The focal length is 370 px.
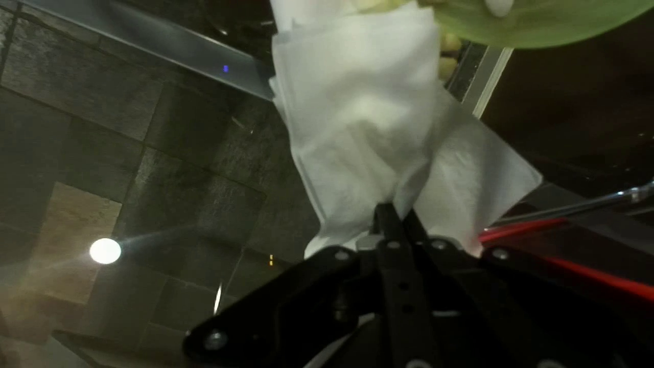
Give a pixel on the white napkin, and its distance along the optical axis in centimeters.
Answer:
(367,113), 16.0 centimeters

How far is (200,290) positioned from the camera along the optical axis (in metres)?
1.00

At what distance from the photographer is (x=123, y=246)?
0.94 meters

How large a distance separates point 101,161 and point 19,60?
0.26 m

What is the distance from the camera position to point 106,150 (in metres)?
0.87

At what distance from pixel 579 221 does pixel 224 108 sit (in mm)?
782

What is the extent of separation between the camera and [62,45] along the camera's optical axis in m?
0.80

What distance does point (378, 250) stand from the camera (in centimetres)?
12.4

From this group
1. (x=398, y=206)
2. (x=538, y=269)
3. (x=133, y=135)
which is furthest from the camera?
(x=133, y=135)

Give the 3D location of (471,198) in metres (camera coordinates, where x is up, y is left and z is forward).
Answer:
(-0.005, -0.066, 0.173)

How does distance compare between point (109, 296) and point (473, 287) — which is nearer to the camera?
point (473, 287)

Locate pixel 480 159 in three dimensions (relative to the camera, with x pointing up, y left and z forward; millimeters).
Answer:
(13, -70, 173)

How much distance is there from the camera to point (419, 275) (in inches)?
4.03

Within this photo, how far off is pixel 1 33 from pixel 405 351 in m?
1.05

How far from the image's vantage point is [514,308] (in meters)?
0.09

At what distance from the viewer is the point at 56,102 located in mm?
825

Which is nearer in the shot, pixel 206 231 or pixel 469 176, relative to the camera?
pixel 469 176

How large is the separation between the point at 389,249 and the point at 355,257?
13 mm
